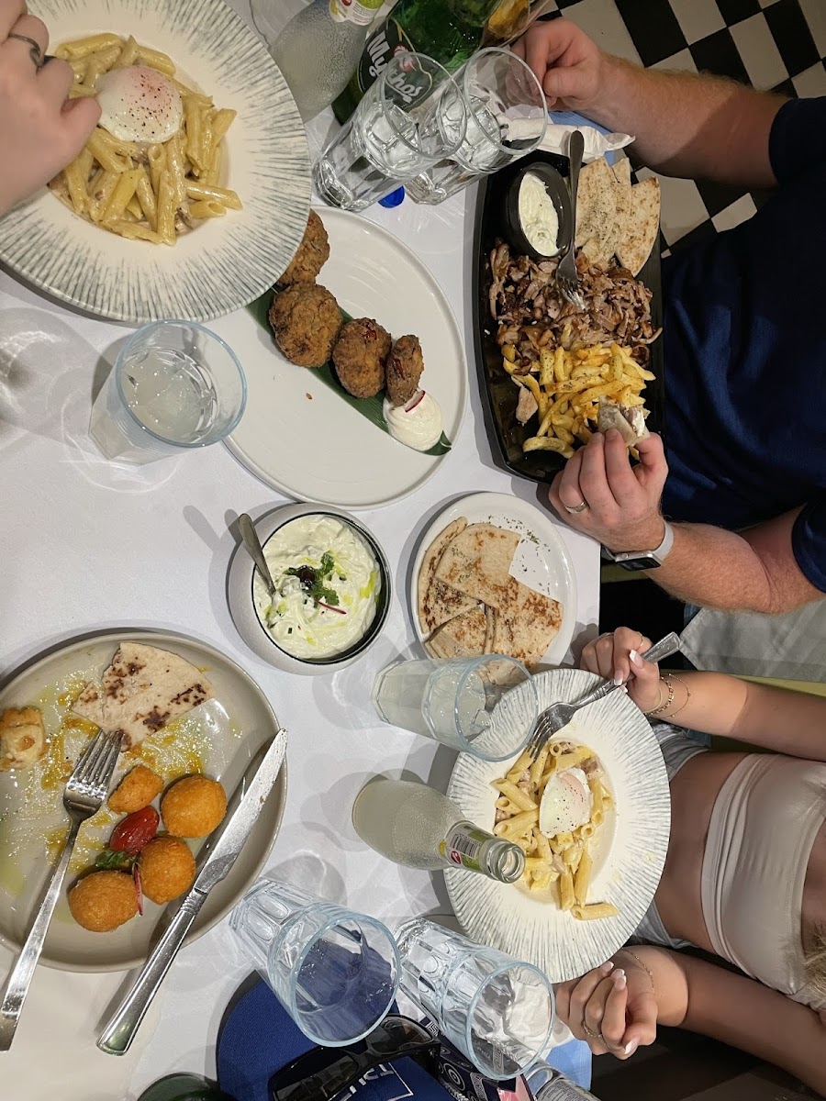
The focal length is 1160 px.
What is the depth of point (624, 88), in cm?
104.3
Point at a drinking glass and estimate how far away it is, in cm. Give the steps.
Location: (319, 960)
Opposite edges: (247, 894), (381, 1019)
Size in the image = √((381 - 247)² + (1019 - 894)²) = 183 px
Physical size ≈ 12.1 cm
Depth = focal length × physical size / size in the image = 1160 × 12.1 / 183 = 76.7 cm
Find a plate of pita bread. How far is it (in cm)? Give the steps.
Location: (495, 583)
Opposite edges: (440, 516), (558, 662)
Size in the image = √((558 - 440)² + (662 - 516)²) = 188 px
Physical size ≈ 14.7 cm
Depth = focal length × physical size / size in the image = 1160 × 14.7 / 188 = 90.7 cm
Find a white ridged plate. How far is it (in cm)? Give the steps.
Location: (612, 852)
Opposite edges: (530, 962), (626, 695)
Size in the image = √((626 - 530)² + (962 - 695)²) = 284 px
Physical size ≈ 22.4 cm
Depth = focal length × physical size / size in the image = 1160 × 22.4 / 284 = 91.5 cm
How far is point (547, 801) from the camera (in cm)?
89.2
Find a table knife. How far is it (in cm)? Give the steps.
Location: (193, 902)
Opposite edges: (106, 1053), (285, 732)
Size in the image = √((285 - 106)² + (1053 - 732)²) = 368 px
Physical size ≈ 23.4 cm
Depth = focal length × physical size / size in the image = 1160 × 23.4 / 368 = 73.8 cm
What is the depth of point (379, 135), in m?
0.807
